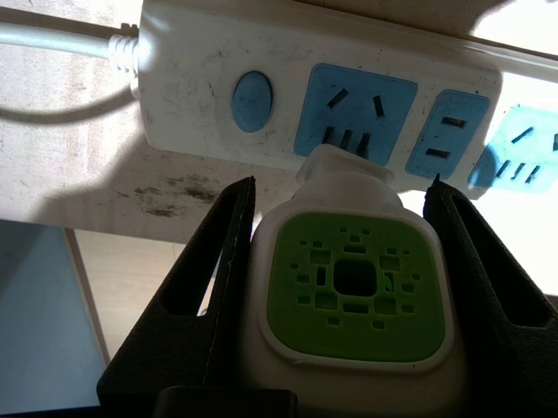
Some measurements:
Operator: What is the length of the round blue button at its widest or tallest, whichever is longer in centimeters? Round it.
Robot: 2 centimeters
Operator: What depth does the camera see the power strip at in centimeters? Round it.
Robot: 14 centimeters
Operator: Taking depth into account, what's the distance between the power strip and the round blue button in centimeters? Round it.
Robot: 1 centimeter
